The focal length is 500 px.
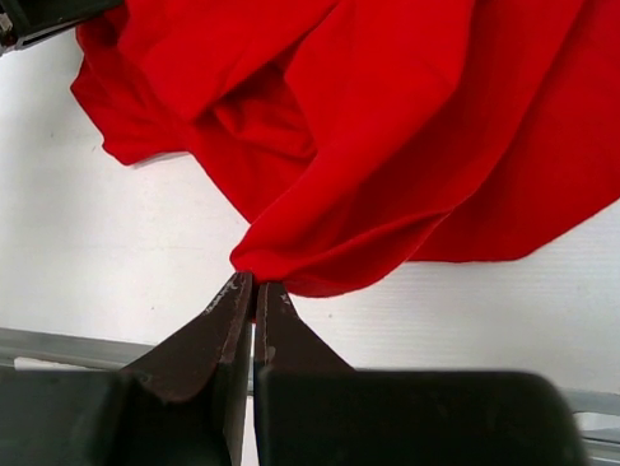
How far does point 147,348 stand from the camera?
461mm

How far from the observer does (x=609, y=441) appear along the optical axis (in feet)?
1.081

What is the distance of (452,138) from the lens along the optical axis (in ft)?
1.013

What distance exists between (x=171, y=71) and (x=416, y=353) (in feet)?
0.892

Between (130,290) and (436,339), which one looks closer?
(436,339)

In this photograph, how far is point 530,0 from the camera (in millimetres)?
292

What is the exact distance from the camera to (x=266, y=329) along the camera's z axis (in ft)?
0.321

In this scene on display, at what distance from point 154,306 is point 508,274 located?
0.297 meters

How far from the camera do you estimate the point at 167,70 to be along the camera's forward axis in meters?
0.358

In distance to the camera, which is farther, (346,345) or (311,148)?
(346,345)

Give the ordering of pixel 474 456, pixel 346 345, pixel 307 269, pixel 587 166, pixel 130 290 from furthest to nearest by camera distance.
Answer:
pixel 130 290
pixel 346 345
pixel 587 166
pixel 307 269
pixel 474 456

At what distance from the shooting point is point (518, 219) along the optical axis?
1.051ft

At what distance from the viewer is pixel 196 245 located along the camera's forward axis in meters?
0.419

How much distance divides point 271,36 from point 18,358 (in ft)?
1.471

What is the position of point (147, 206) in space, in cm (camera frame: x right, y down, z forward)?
(-14.4, -2.3, 43.1)

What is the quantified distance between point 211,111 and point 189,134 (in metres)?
0.026

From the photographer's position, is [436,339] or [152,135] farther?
[152,135]

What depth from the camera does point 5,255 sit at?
510 millimetres

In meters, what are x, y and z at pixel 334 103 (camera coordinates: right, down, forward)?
(0.015, -0.080, 0.309)

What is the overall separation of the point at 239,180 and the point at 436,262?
15.2cm

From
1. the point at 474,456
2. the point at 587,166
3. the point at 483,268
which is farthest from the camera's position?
the point at 483,268

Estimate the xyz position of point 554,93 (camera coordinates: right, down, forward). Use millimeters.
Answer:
(144, -82, 301)

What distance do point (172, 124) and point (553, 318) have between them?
30.3 centimetres
